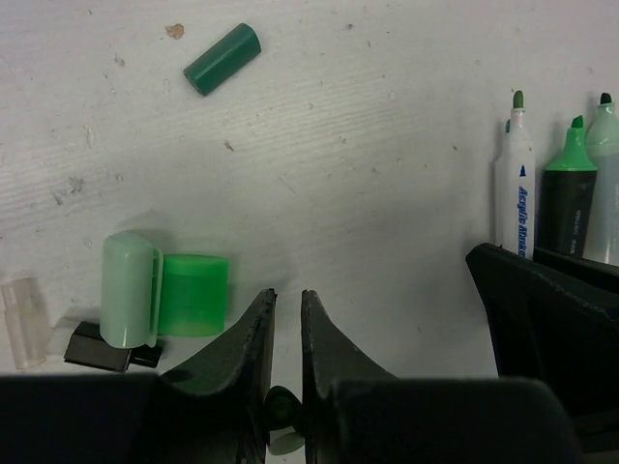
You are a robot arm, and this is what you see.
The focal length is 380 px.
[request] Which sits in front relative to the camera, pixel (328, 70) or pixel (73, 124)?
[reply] pixel (73, 124)
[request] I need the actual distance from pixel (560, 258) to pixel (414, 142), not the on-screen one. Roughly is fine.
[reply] 0.08 m
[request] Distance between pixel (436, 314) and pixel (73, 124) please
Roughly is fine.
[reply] 0.18 m
